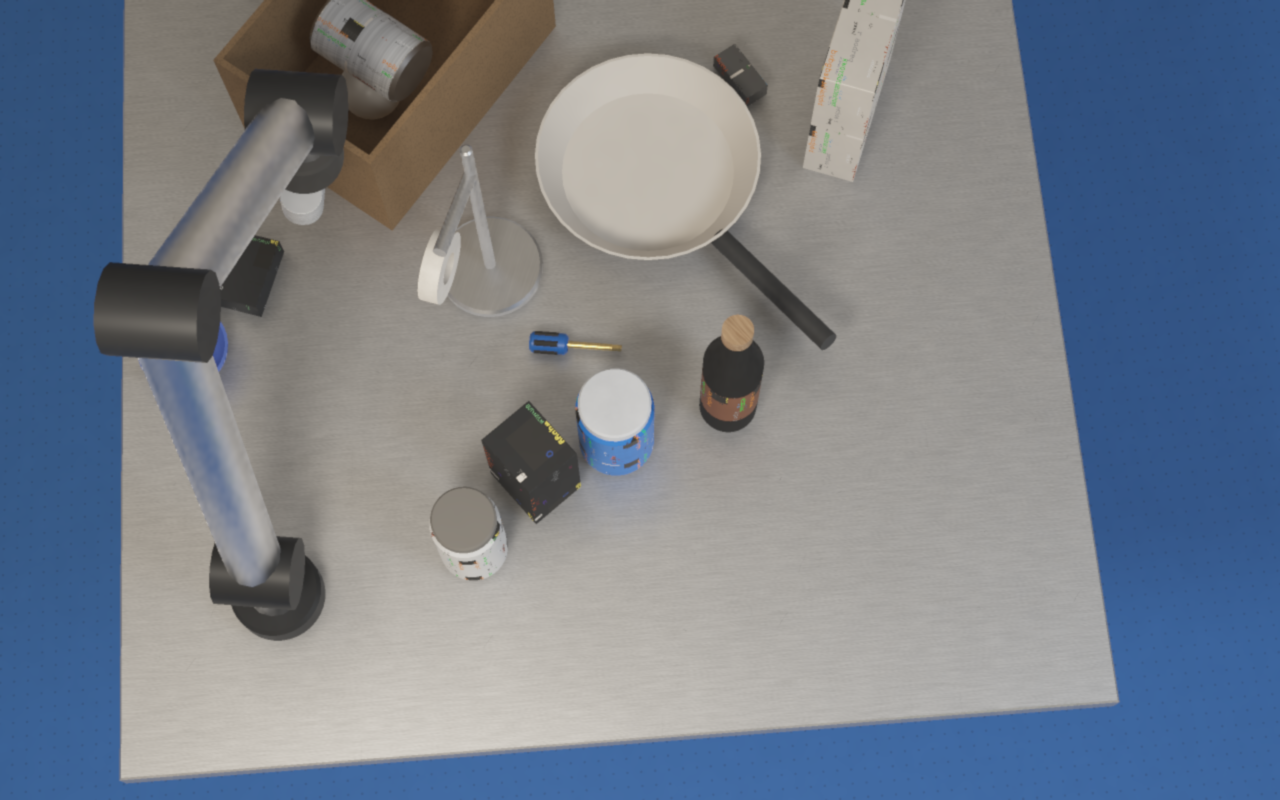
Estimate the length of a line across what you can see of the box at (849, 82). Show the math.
Actual size ≈ 6.0 cm
Edge pixels: (821, 74), (880, 91)
Size in the image = √((880 - 821)² + (91 - 74)²) = 61 px
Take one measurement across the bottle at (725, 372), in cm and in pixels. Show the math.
Actual size ≈ 5.9 cm
Edge pixels: (702, 370), (762, 376)
Size in the image = √((762 - 702)² + (376 - 370)²) = 60 px
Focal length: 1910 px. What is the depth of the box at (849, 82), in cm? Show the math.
Distance from the camera = focal length · actual size / size in the image = 1910 · 6.0 / 61 = 187.9 cm
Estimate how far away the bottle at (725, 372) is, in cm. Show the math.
Distance from the camera = focal length · actual size / size in the image = 1910 · 5.9 / 60 = 187.8 cm
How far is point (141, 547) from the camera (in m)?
1.948
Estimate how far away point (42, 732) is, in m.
2.730
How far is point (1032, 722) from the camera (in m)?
2.729
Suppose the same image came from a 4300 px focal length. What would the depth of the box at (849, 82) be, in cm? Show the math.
Distance from the camera = focal length · actual size / size in the image = 4300 · 6.0 / 61 = 423.0 cm
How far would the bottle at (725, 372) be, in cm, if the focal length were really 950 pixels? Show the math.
Distance from the camera = focal length · actual size / size in the image = 950 · 5.9 / 60 = 93.4 cm
